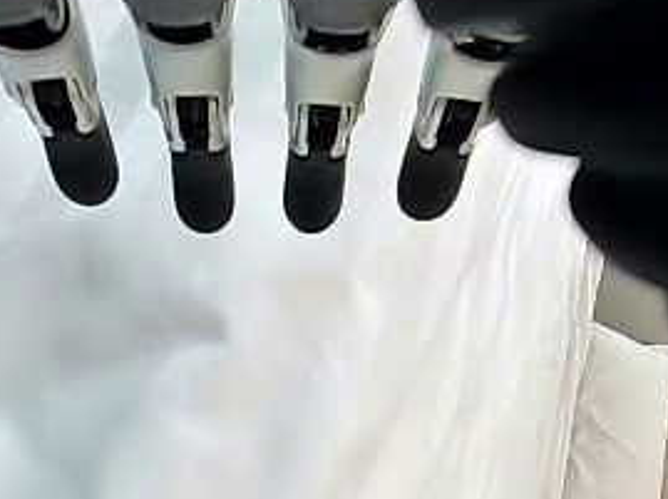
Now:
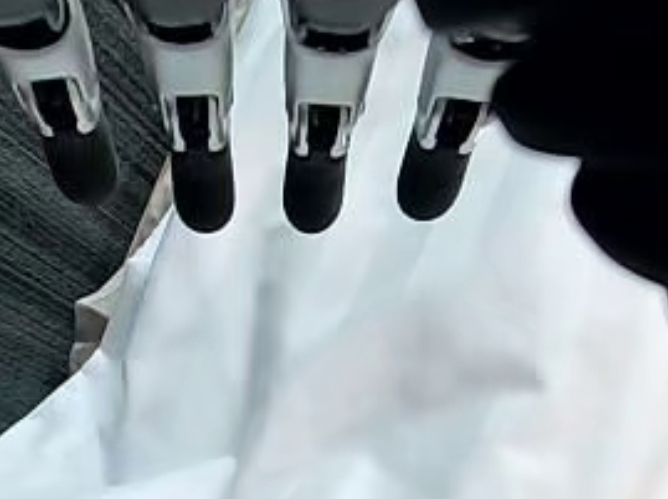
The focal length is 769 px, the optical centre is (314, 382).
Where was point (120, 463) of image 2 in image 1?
out of view
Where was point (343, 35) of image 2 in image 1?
on the gripper
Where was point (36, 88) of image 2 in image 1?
on the gripper
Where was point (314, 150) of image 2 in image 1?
on the gripper
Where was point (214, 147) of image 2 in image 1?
on the gripper
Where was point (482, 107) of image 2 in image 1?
on the gripper
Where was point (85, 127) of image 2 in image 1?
on the gripper
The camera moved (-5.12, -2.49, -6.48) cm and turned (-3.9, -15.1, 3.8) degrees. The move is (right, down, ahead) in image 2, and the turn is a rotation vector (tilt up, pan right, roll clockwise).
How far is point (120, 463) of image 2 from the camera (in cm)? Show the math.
Same point in image 1: out of view, so can't triangulate
Depth ≈ 37.1 cm
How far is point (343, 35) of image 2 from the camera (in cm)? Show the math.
Same point in image 1: it moves with the camera, so can't triangulate
Depth ≈ 12.8 cm
